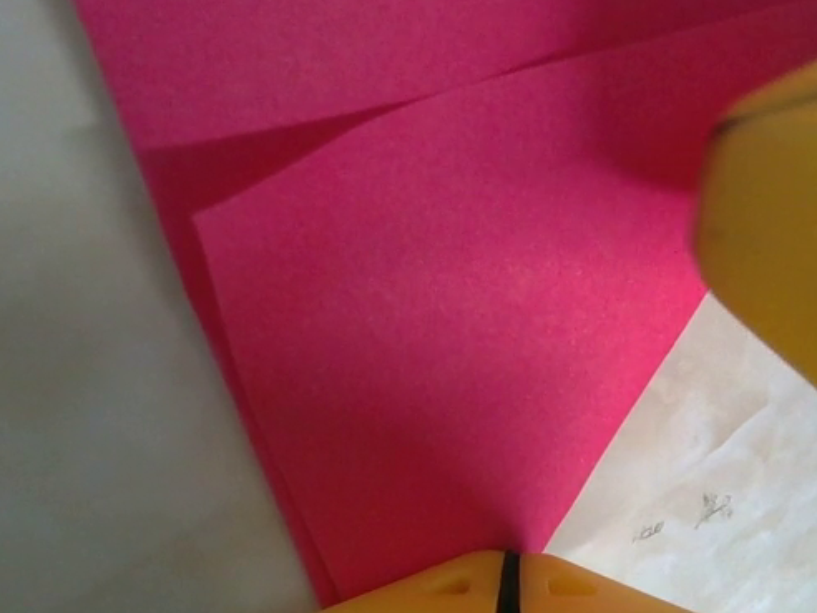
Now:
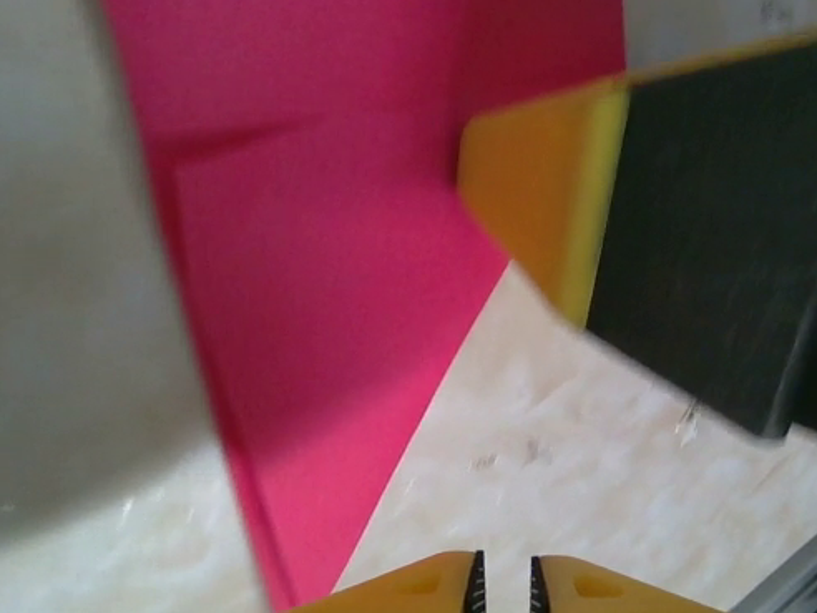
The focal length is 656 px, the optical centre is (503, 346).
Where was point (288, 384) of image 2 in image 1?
[393, 480]
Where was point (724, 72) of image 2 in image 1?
moved
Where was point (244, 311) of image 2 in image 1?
[324, 392]
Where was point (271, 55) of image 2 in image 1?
out of view
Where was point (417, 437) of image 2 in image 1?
[566, 516]
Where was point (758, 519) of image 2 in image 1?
out of view
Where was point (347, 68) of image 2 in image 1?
[451, 4]
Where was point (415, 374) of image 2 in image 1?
[563, 438]
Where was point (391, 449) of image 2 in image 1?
[533, 537]
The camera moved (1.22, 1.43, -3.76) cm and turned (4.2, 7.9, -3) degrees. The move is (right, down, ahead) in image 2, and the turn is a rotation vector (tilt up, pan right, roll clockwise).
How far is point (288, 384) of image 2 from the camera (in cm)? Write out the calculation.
In image 1: (393, 480)
Lens distortion: small
Corrected for the turn = (393, 480) rotated by (-4.2, -7.9, 3) degrees = (286, 528)
Disparity in y = 528 − 384 = 144 px
Pixels from centre = 528 − 346 = 182 px
Depth = (focal length × move down − pixels from centre × move ahead) ÷ disparity = (656 × 1.43 − 182 × (-3.76)) ÷ 144 = (938.08 − (-684.32)) ÷ 144 = 1622.4 ÷ 144 = 11.3 cm
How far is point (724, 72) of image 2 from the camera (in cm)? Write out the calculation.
In image 1: it moved, so can't triangulate
Estimated depth ≈ 7.9 cm
